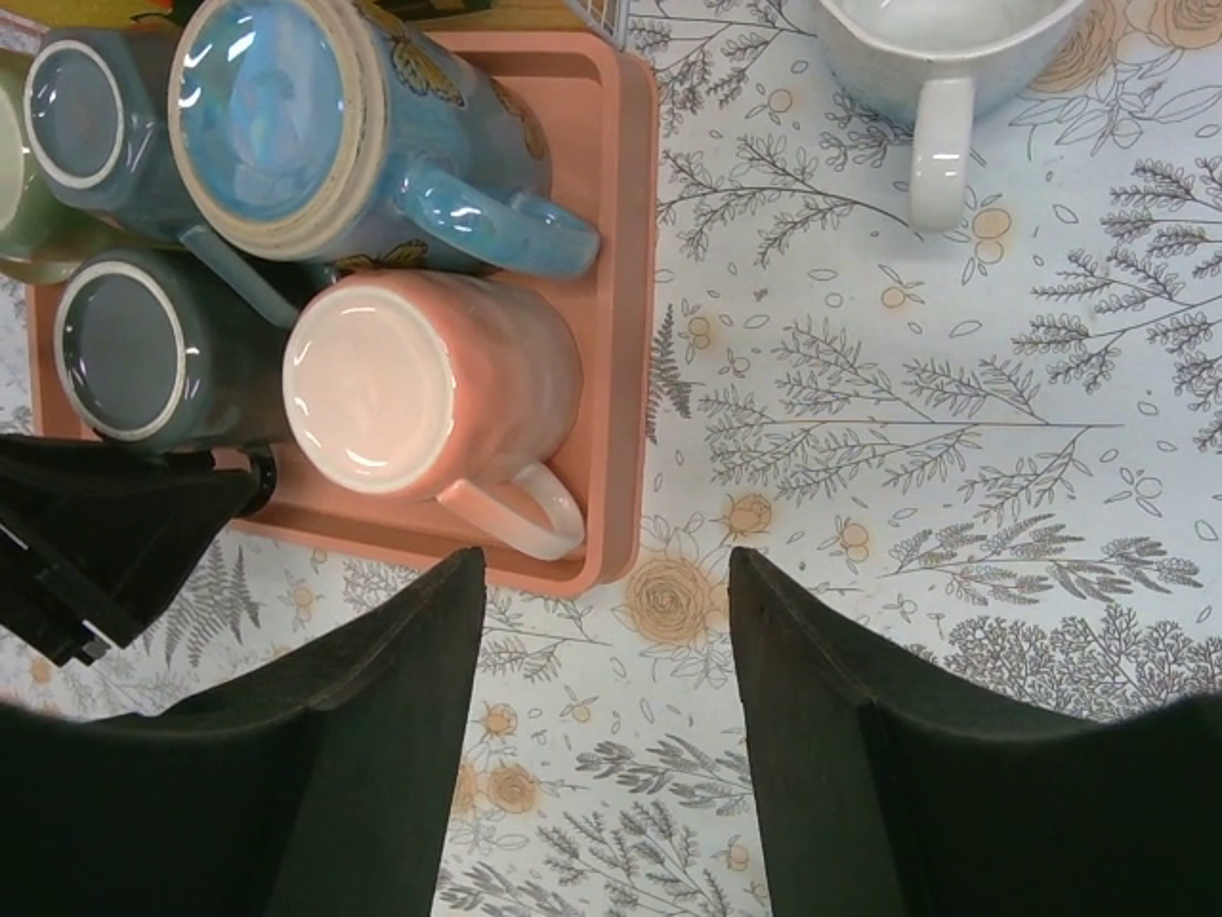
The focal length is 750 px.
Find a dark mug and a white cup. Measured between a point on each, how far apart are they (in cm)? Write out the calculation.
Dark mug: at (167, 363), depth ≈ 28.8 cm
White cup: at (930, 65), depth ≈ 20.3 cm
Offset in the image plane ≈ 26.9 cm
Depth offset = 28.8 - 20.3 = 8.5 cm
Total distance = sqrt(offset in the image plane^2 + depth offset^2) = sqrt(26.9^2 + 8.5^2) = 28.2 cm
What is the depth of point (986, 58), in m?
0.20
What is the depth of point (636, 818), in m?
0.37
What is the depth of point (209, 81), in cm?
22.6
